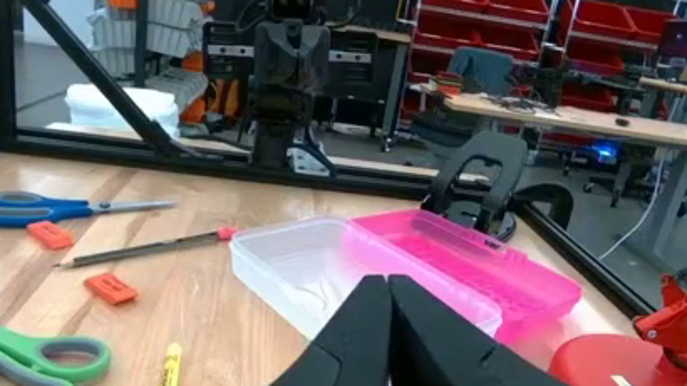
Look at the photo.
Prompt: Is the green-handled scissors near [5, 353]'s center x pixel coordinate less than the yellow marker near [170, 378]'s? Return JSON.
Response: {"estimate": "yes"}

Prompt: If you were aiming the camera, would you swing it left or right to put the green-handled scissors near [5, 353] dead centre? Return JSON.
Response: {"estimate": "left"}

